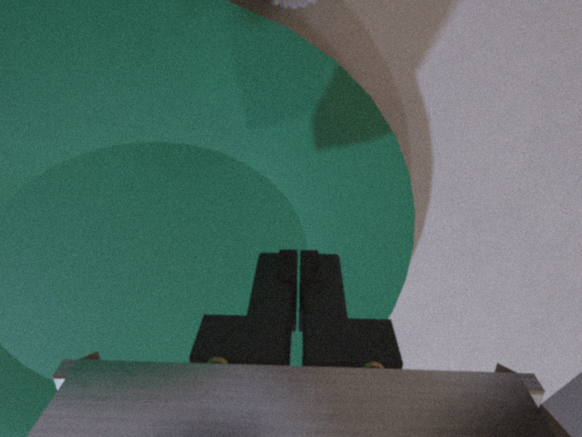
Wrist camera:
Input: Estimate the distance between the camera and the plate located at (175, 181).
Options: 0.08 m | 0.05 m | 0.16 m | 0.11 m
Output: 0.16 m
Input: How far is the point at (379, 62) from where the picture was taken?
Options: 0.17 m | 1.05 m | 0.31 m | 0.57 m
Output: 0.17 m
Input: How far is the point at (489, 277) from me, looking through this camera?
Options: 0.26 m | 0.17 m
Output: 0.26 m
